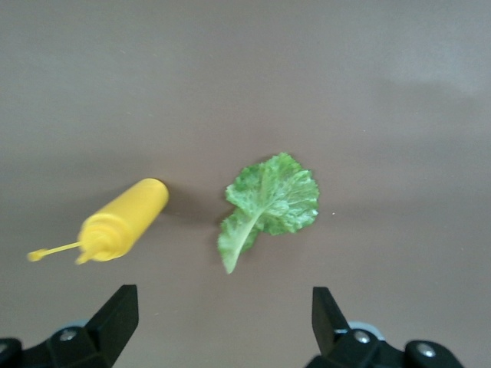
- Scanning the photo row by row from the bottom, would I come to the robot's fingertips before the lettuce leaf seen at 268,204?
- Yes.
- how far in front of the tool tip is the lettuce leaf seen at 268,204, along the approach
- About 23.3 cm.
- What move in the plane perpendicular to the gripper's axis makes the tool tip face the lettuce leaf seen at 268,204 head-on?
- Right: 4.1 cm; up: 0.8 cm.
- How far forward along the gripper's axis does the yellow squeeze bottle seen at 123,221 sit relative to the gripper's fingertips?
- About 12.5 cm.
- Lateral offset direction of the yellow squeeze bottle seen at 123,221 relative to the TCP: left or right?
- Left.
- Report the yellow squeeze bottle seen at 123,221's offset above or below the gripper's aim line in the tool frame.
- Up: 1.1 cm.
